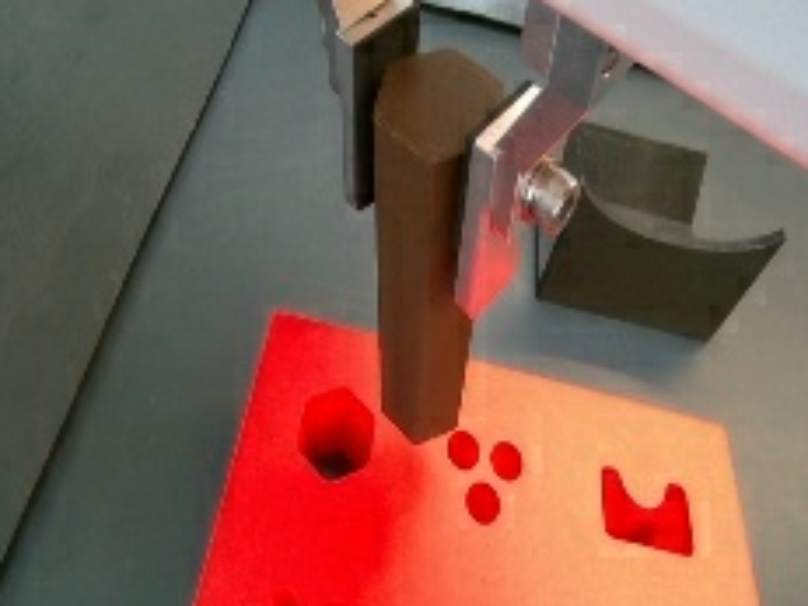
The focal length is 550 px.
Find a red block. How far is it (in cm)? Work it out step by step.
Location: (582, 558)
Edges: (211, 548), (746, 548)
Apparent size = 746 − 211 = 535 px
Physical size ≈ 23.3 cm
Distance = focal length × physical size ÷ apparent size = 550 × 23.3 ÷ 535 = 24.0 cm
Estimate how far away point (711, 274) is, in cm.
32.7
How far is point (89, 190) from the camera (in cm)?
30.2
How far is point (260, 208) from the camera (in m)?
0.36
